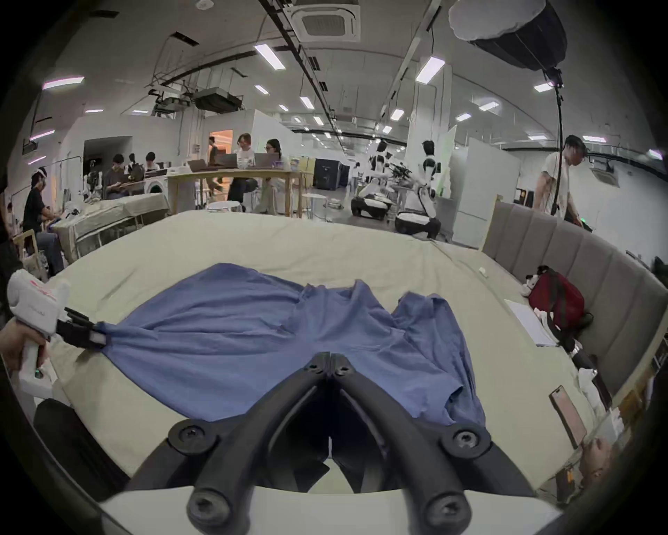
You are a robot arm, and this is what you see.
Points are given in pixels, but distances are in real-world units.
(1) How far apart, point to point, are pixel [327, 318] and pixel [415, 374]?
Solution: about 0.2 m
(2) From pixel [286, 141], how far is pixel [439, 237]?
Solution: about 7.5 m
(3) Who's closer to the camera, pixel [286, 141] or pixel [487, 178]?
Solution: pixel [487, 178]
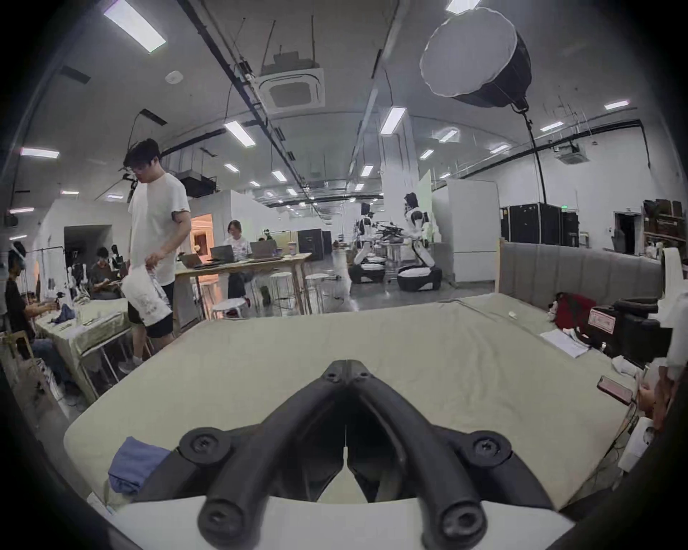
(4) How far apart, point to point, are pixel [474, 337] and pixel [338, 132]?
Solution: about 7.8 m
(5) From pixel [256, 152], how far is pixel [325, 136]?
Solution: about 2.7 m
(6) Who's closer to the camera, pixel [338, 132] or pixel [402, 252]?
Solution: pixel [402, 252]
